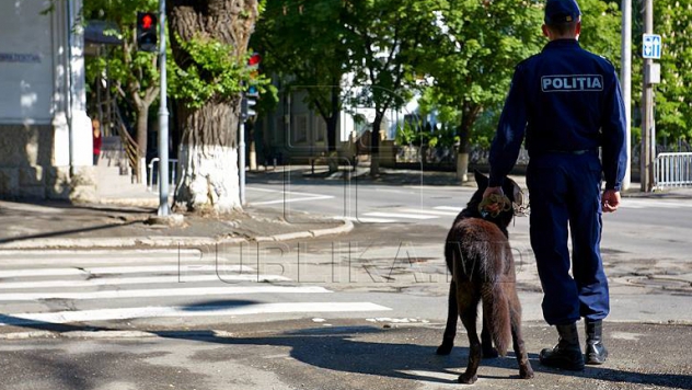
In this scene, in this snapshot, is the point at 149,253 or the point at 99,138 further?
the point at 99,138

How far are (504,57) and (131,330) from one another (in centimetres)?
2965

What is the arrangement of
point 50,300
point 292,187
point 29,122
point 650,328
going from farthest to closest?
1. point 292,187
2. point 29,122
3. point 50,300
4. point 650,328

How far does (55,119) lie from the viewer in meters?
21.1

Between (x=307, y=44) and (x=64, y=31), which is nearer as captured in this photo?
(x=64, y=31)

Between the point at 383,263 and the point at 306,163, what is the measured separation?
37.8m

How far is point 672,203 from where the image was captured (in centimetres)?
2524

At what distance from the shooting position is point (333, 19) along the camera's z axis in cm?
3989

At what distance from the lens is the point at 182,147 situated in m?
17.2

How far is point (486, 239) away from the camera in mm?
5320

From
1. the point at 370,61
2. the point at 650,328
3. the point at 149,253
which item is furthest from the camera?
the point at 370,61

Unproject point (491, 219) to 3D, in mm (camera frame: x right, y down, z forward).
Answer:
(846, 144, 5585)

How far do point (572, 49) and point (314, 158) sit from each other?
114ft

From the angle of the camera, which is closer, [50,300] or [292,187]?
[50,300]

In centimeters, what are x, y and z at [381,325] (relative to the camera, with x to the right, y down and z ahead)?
(28, 104, 761)

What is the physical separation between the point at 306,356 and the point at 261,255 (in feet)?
25.8

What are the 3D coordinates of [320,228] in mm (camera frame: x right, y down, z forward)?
(-474, 615, 17662)

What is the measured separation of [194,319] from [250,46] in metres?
39.1

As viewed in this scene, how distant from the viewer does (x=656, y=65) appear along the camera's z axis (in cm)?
2933

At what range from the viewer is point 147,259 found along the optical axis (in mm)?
13131

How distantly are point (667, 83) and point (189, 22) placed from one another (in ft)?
89.6

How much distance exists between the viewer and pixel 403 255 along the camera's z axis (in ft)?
45.4

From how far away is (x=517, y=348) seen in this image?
5.43 meters
